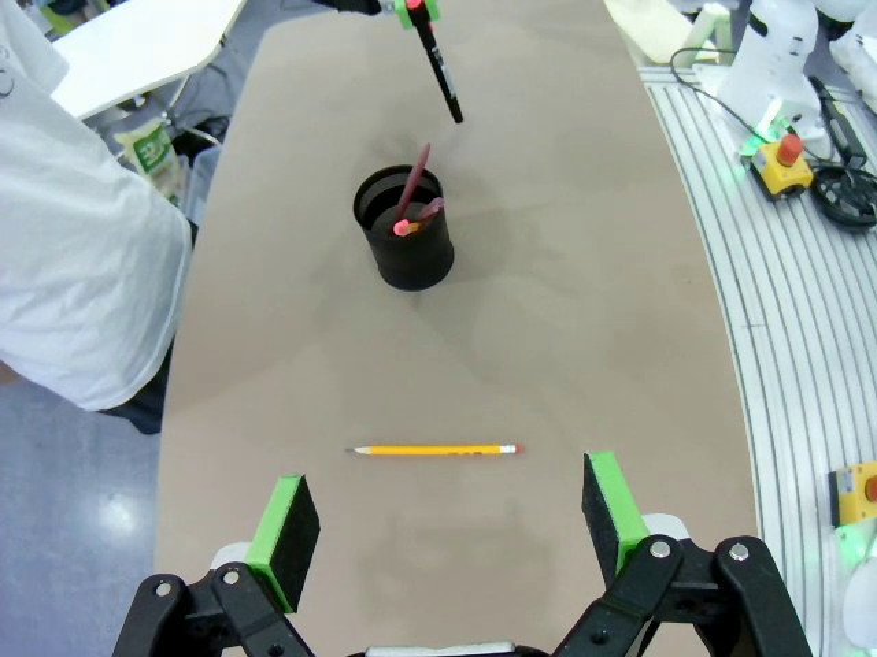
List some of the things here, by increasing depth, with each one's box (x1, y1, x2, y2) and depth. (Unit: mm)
black pen cup: [354, 166, 454, 292], 462 mm
yellow emergency stop box: [751, 142, 814, 200], 608 mm
white table: [52, 0, 245, 119], 844 mm
green plastic bag: [115, 119, 185, 205], 1493 mm

